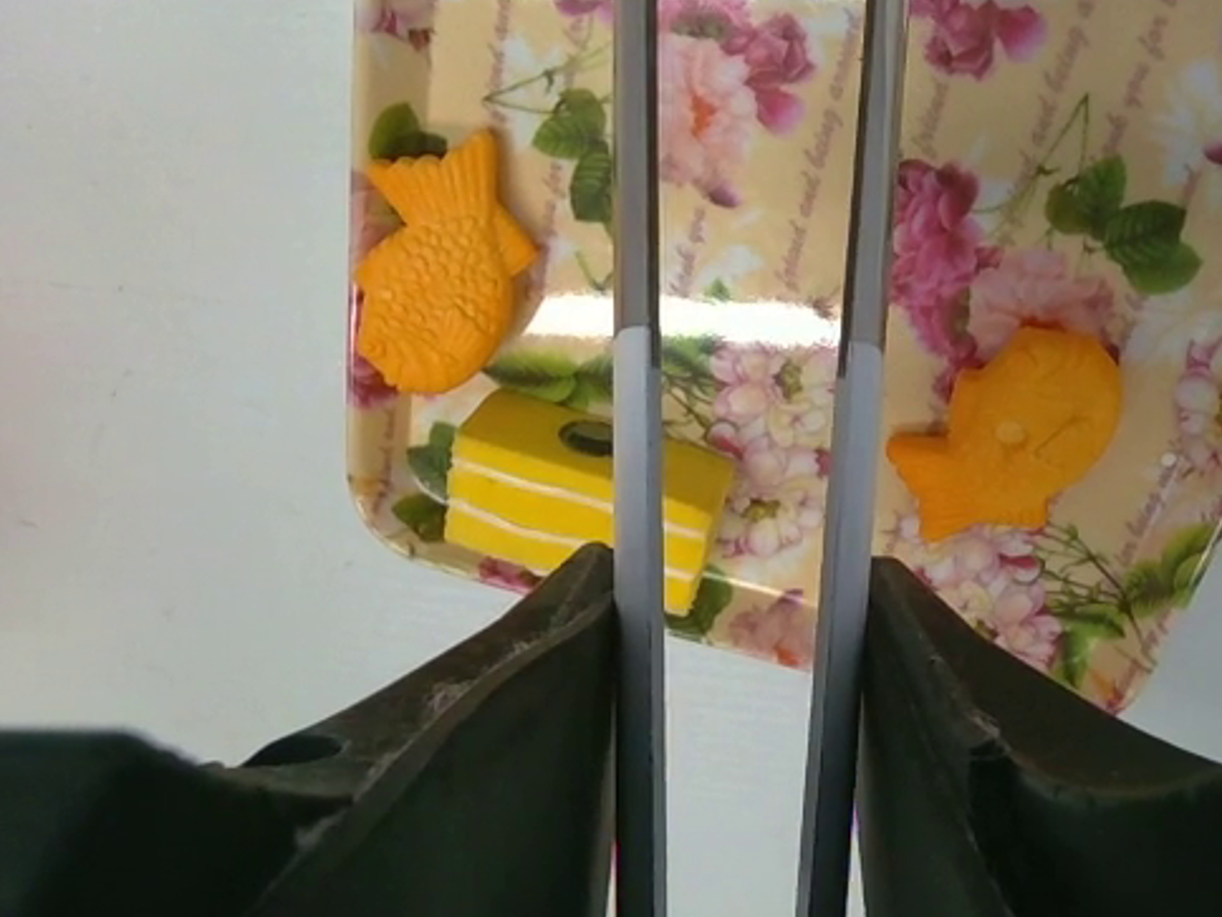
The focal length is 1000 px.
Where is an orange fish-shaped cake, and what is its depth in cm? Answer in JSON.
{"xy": [1033, 420], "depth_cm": 21.6}
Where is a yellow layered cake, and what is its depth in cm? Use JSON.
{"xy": [528, 478], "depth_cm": 23.4}
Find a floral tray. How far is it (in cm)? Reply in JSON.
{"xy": [1185, 54], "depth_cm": 19.7}
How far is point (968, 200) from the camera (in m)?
0.215
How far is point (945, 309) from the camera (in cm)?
22.6
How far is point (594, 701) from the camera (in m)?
0.095
